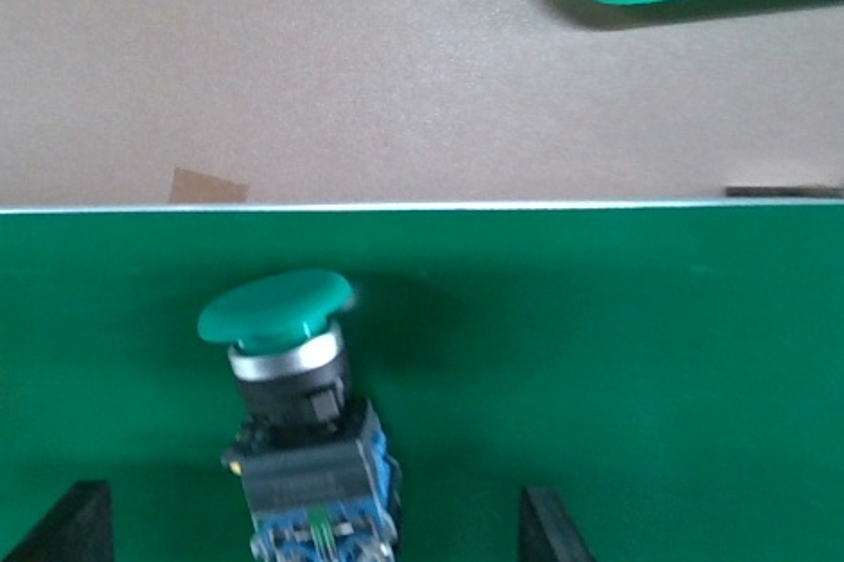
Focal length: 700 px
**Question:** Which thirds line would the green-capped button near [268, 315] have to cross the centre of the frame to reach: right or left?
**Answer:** Right.

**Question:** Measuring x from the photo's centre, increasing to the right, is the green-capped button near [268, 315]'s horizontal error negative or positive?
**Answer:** Negative.

